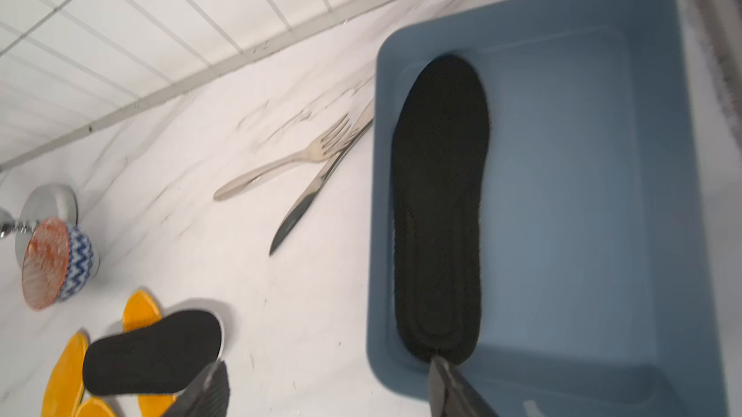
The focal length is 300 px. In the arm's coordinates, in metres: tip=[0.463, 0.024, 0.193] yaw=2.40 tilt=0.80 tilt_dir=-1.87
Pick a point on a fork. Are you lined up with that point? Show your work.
Fork: pixel (330, 139)
Spot straight below the gripper: (413, 323)
Error right in the picture ≈ -0.076 m
Error up in the picture ≈ 0.165 m
Picture right, in the arm's axes = (cos(yaw), sin(yaw)) = (cos(2.40), sin(2.40)) = (-0.737, 0.675)
Picture up, in the arm's axes = (-sin(yaw), cos(yaw)) = (-0.675, -0.737)
Move = error right × picture right + error up × picture up = -0.076 × (-0.737, 0.675) + 0.165 × (-0.675, -0.737) = (-0.055, -0.173) m
Target = tip + move = (0.463, 0.024) + (-0.055, -0.173) = (0.408, -0.149) m
Length of the move = √((-0.055)² + (-0.173)²) = 0.182 m
Lined up (within 0.02 m)? 0.182 ≥ 0.02, so no
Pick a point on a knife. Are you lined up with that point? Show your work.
Knife: pixel (312, 190)
Spot straight below the gripper: (413, 323)
Error right in the picture ≈ -0.098 m
Error up in the picture ≈ 0.117 m
Picture right, in the arm's axes = (cos(yaw), sin(yaw)) = (cos(2.40), sin(2.40)) = (-0.737, 0.675)
Picture up, in the arm's axes = (-sin(yaw), cos(yaw)) = (-0.675, -0.737)
Move = error right × picture right + error up × picture up = -0.098 × (-0.737, 0.675) + 0.117 × (-0.675, -0.737) = (-0.007, -0.152) m
Target = tip + move = (0.463, 0.024) + (-0.007, -0.152) = (0.456, -0.128) m
Length of the move = √((-0.007)² + (-0.152)²) = 0.152 m
Lined up (within 0.02 m)? 0.152 ≥ 0.02, so no
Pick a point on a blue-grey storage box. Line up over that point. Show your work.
Blue-grey storage box: pixel (593, 361)
Spot straight below the gripper: (413, 323)
Error right in the picture ≈ 0.116 m
Error up in the picture ≈ -0.017 m
Picture right, in the arm's axes = (cos(yaw), sin(yaw)) = (cos(2.40), sin(2.40)) = (-0.737, 0.675)
Picture up, in the arm's axes = (-sin(yaw), cos(yaw)) = (-0.675, -0.737)
Move = error right × picture right + error up × picture up = 0.116 × (-0.737, 0.675) + (-0.017) × (-0.675, -0.737) = (-0.074, 0.091) m
Target = tip + move = (0.463, 0.024) + (-0.074, 0.091) = (0.389, 0.115) m
Length of the move = √((-0.074)² + 0.091²) = 0.117 m
Lined up to begin with (within 0.02 m)? 0.117 ≥ 0.02, so no
